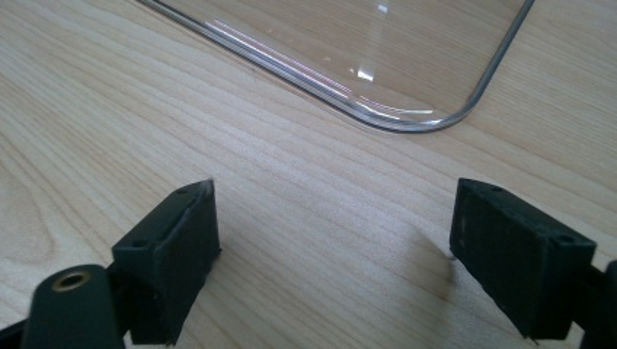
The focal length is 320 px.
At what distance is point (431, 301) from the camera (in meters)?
0.098

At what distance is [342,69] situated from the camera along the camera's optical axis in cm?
14.6

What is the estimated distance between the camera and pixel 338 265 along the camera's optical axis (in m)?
0.102

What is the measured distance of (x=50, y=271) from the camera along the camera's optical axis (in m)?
0.095

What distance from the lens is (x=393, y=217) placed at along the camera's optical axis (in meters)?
0.111

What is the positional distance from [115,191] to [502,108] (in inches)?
6.36

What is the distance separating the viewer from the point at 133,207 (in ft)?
0.351

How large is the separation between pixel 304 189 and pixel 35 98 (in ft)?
0.382

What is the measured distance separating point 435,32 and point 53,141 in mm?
181

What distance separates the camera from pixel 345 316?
3.71 inches

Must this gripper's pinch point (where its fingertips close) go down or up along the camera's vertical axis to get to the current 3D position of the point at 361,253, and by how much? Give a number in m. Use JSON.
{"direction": "down", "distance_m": 0.018}

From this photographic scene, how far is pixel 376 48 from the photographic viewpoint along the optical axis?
155 millimetres

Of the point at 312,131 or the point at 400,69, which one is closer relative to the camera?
the point at 312,131

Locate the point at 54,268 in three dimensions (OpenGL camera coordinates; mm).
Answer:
(-77, -28, -96)

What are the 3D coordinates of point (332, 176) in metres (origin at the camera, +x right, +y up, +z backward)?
(0.009, 0.000, -0.118)

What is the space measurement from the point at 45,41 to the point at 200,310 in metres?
0.144

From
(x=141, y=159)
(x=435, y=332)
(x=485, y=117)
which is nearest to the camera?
(x=435, y=332)

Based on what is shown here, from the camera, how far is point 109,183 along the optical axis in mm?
111

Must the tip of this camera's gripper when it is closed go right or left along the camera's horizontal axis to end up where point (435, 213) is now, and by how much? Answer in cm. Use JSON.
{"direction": "right", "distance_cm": 3.7}

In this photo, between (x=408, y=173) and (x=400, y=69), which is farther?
(x=400, y=69)

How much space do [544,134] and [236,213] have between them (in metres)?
0.133

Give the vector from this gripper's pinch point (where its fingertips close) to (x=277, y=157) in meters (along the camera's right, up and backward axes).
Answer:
(-0.020, 0.015, -0.008)

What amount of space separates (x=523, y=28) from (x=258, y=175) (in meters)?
0.168

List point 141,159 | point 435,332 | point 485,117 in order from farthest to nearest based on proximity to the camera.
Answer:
point 485,117 > point 141,159 > point 435,332

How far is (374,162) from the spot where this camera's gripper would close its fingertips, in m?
0.024

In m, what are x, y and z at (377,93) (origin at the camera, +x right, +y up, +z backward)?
(0.031, 0.036, -0.140)

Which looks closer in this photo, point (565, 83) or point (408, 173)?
point (408, 173)
